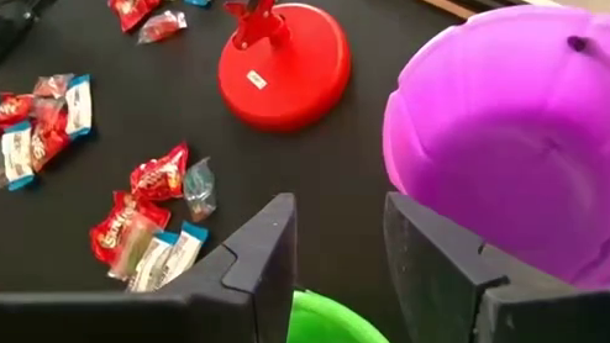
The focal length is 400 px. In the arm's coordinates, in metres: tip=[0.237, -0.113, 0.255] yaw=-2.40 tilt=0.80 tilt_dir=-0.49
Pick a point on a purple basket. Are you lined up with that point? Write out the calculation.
Purple basket: pixel (540, 127)
Going straight down, the gripper lands at: (420, 275)
Error right in the picture: about 0.112 m
Error up in the picture: about 0.116 m
Picture right, in the arm's axes = (cos(yaw), sin(yaw)) = (cos(-2.40), sin(-2.40)) = (-0.737, -0.675)
Picture up, in the arm's axes = (-sin(yaw), cos(yaw)) = (0.675, -0.737)
Move = error right * picture right + error up * picture up = 0.112 * (-0.737, -0.675) + 0.116 * (0.675, -0.737) = (-0.004, -0.161) m
Goal = tip + move = (0.237, -0.113) + (-0.004, -0.161) = (0.233, -0.274) m
Length of the move = sqrt((-0.004)^2 + (-0.161)^2) = 0.161 m
Lined up (within 0.02 m)? 0.161 >= 0.02, so no
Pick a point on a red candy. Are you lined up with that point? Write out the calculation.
Red candy: pixel (156, 178)
Going straight down, the gripper lands at: (420, 275)
Error right in the picture: about -0.262 m
Error up in the picture: about 0.100 m
Picture right, in the arm's axes = (cos(yaw), sin(yaw)) = (cos(-2.40), sin(-2.40)) = (-0.737, -0.675)
Picture up, in the arm's axes = (-sin(yaw), cos(yaw)) = (0.675, -0.737)
Move = error right * picture right + error up * picture up = -0.262 * (-0.737, -0.675) + 0.100 * (0.675, -0.737) = (0.261, 0.103) m
Goal = tip + move = (0.237, -0.113) + (0.261, 0.103) = (0.498, -0.010) m
Length of the move = sqrt(0.261^2 + 0.103^2) = 0.281 m
Lined up (within 0.02 m)? 0.281 >= 0.02, so no
